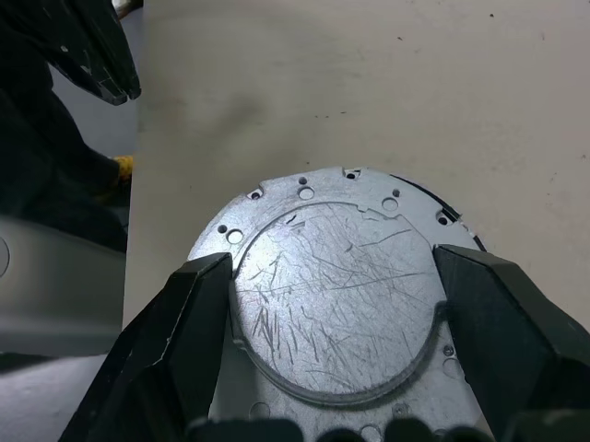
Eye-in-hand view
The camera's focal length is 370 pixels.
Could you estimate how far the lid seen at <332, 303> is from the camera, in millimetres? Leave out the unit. 94
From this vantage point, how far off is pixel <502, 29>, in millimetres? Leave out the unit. 194
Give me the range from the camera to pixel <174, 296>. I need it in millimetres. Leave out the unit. 75
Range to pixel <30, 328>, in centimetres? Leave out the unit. 25.7
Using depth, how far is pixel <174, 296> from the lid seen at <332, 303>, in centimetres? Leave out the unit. 4.0
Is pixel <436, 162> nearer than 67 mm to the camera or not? no
